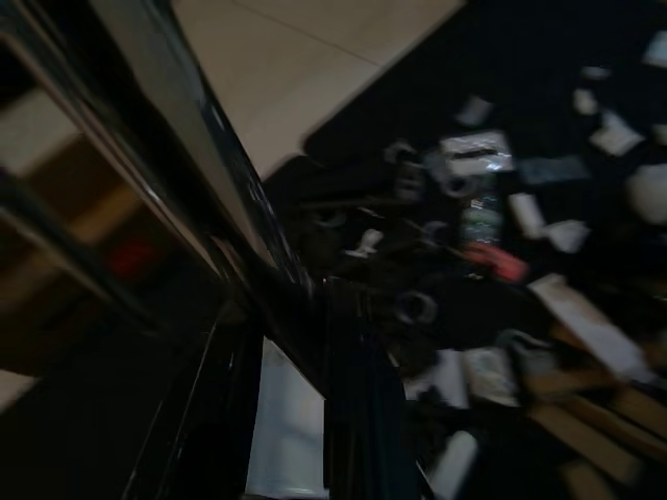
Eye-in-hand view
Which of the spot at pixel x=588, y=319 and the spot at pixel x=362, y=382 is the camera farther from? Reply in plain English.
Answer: Comparing the spot at pixel x=362, y=382 and the spot at pixel x=588, y=319, the more distant object is the spot at pixel x=588, y=319.
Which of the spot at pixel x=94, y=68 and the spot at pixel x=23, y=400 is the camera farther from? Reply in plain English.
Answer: Comparing the spot at pixel x=23, y=400 and the spot at pixel x=94, y=68, the more distant object is the spot at pixel x=23, y=400.
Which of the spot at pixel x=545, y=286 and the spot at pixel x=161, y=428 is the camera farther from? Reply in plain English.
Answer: Comparing the spot at pixel x=161, y=428 and the spot at pixel x=545, y=286, the more distant object is the spot at pixel x=545, y=286.
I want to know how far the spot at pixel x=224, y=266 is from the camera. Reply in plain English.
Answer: The range from the camera to the spot at pixel x=224, y=266 is 2.7 in.
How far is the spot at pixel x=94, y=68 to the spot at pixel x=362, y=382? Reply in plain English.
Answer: Going straight from the spot at pixel x=94, y=68 to the spot at pixel x=362, y=382 covers 2.3 in.
